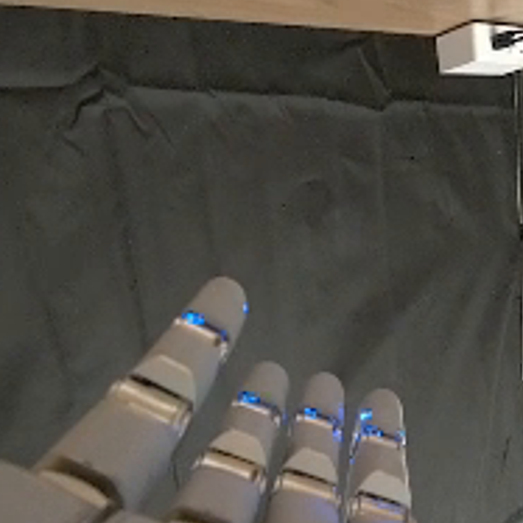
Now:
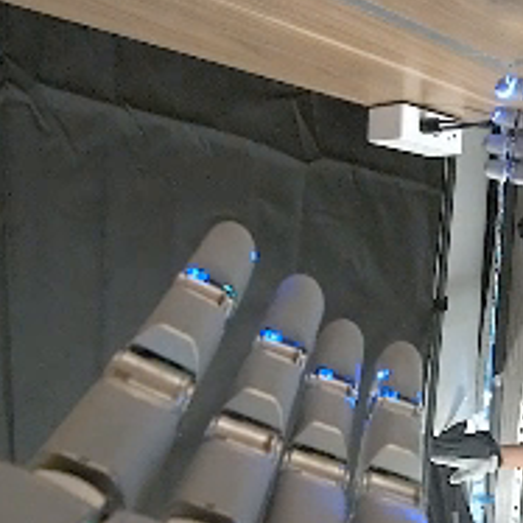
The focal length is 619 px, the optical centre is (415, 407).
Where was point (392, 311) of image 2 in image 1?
[481, 246]
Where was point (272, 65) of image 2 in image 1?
[342, 14]
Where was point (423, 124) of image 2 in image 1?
[496, 41]
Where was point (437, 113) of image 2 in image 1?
[508, 25]
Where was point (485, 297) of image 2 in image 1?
out of view
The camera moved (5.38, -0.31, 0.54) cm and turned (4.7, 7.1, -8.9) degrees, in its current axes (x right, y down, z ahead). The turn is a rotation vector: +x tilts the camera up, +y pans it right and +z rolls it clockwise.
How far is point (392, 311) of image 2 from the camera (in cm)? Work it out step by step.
In image 1: (481, 246)
Lens distortion: small, but non-square pixels can throw off triangulation
Estimated depth ≈ 112.6 cm
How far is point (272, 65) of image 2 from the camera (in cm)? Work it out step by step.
In image 1: (342, 14)
Lens distortion: small, but non-square pixels can throw off triangulation
Estimated depth ≈ 71.5 cm
